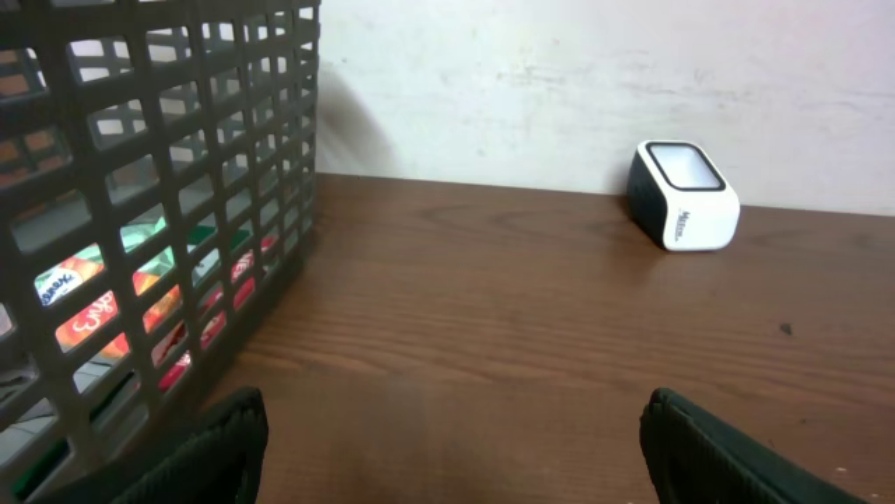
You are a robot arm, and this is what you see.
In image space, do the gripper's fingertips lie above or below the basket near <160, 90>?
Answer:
Below.
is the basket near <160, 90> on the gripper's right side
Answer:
No.
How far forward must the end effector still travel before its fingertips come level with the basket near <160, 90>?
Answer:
13.4 cm.
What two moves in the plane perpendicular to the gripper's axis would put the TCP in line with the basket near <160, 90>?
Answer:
Left 12.5 cm, then up 5.0 cm.
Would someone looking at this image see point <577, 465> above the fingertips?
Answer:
No.
